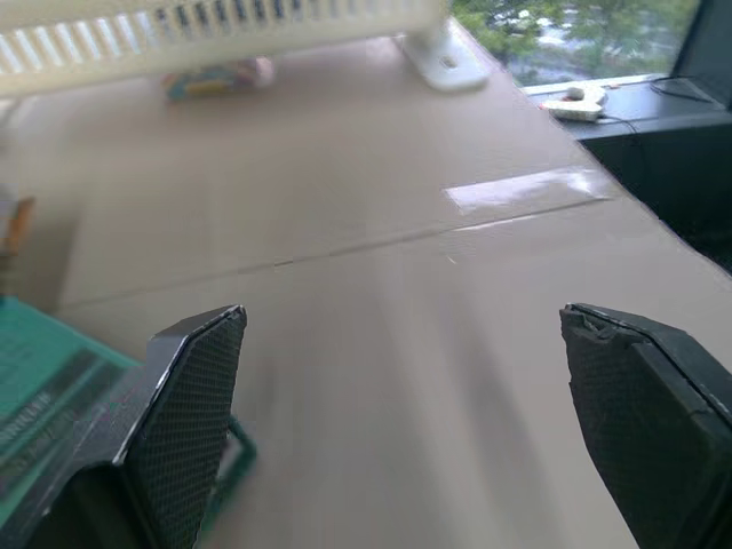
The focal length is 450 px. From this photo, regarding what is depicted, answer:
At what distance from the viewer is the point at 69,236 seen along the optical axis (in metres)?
0.25

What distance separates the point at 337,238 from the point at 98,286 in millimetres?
118

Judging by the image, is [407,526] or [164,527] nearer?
[164,527]

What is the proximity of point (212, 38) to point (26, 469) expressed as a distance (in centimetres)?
27.1

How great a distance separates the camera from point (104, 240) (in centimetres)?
24.1

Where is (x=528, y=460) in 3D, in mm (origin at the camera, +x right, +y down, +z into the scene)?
(54, 59, 142)

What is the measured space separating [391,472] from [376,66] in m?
0.32

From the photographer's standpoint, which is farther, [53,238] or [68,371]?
[53,238]

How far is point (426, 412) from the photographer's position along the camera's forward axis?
15.8cm

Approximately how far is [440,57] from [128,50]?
0.23 metres

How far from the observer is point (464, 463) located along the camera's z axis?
14.4 centimetres

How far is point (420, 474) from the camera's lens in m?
0.14

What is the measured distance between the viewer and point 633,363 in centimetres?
7.3

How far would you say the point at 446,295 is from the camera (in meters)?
0.20

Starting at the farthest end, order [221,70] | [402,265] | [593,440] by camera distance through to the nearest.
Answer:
[221,70] > [402,265] > [593,440]

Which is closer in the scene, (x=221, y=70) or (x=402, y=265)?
(x=402, y=265)

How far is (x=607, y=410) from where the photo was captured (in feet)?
0.26

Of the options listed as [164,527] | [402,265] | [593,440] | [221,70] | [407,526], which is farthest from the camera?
[221,70]

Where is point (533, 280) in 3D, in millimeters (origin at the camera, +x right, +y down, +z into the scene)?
(76, 3, 196)

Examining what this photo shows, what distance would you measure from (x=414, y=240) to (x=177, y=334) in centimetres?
15.7

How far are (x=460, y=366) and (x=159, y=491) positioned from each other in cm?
12.6

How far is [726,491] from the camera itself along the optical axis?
55mm

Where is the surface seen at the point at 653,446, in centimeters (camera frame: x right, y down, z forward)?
(4.5, 2.6, 6.8)
